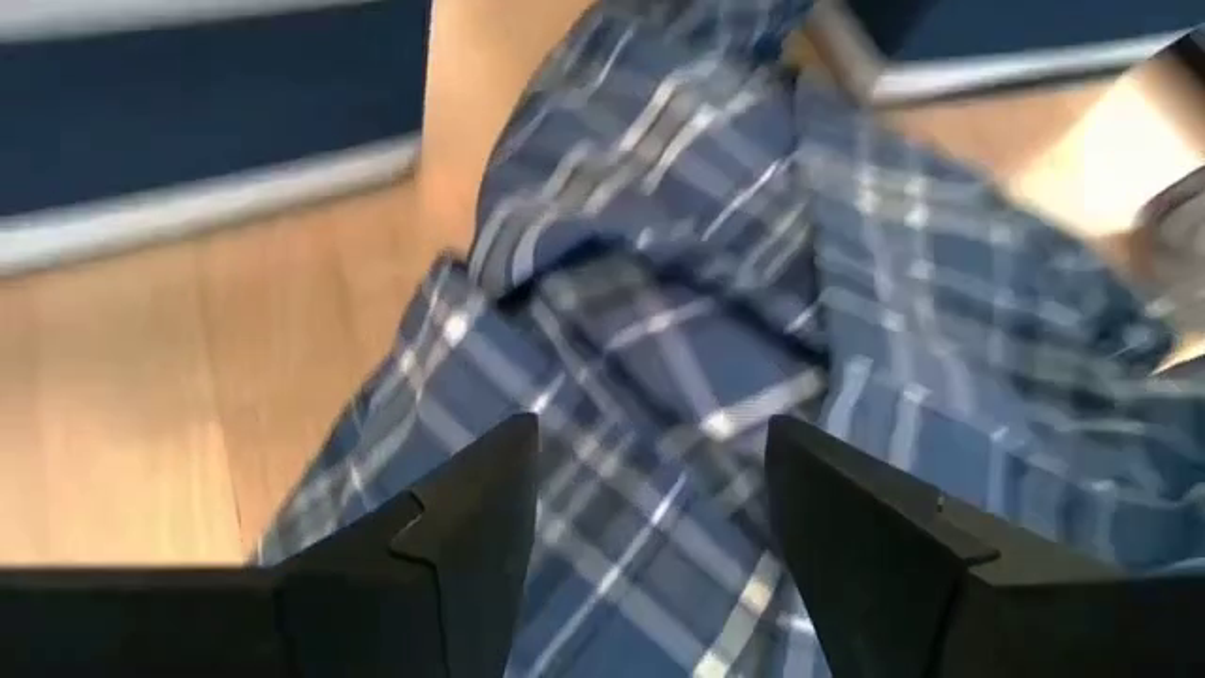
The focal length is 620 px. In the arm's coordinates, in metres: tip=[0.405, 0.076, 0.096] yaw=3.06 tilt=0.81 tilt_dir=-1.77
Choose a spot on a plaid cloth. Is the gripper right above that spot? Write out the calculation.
Plaid cloth: at (746, 264)
Where the gripper would land: (630, 483)
Error right in the picture ≈ 0.033 m
Error up in the picture ≈ 0.061 m
Picture right, in the arm's axes = (cos(yaw), sin(yaw)) = (cos(3.06), sin(3.06)) = (-0.997, 0.082)
Picture up, in the arm's axes = (-sin(yaw), cos(yaw)) = (-0.082, -0.997)
Move = error right × picture right + error up × picture up = 0.033 × (-0.997, 0.082) + 0.061 × (-0.082, -0.997) = (-0.038, -0.058) m
Goal = tip + move = (0.405, 0.076) + (-0.038, -0.058) = (0.367, 0.018) m
Length of the move = √((-0.038)² + (-0.058)²) = 0.069 m
Lined up (within 0.02 m)? 0.069 ≥ 0.02, so no
